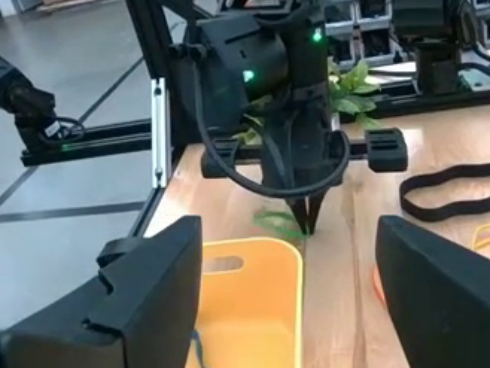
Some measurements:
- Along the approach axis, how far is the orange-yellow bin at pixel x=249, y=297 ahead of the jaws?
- I'd say 21.7 cm.
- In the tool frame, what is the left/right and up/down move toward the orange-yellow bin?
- Move the gripper 0.4 cm to the left and 18.4 cm down.
